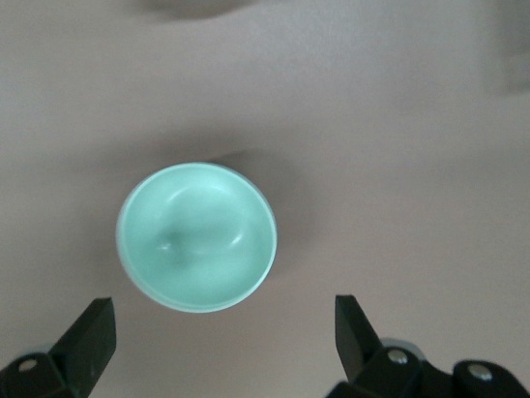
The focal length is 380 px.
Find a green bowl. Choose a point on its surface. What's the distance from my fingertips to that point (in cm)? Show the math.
Where the fingertips would meet: at (225, 303), depth ≈ 16.4 cm
Green bowl: at (196, 237), depth ≈ 35.8 cm
Ahead = object depth − fingertip depth = 35.8 − 16.4 = 19.4 cm
Right of the fingertips ≈ -4.0 cm
Down from the fingertips ≈ 0.8 cm
Total distance = √(ahead² + right² + down²) = √(19.4² + (-4.0)² + 0.8²) = 19.8 cm
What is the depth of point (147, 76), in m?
0.335
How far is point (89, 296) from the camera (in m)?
0.380
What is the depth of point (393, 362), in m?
0.101
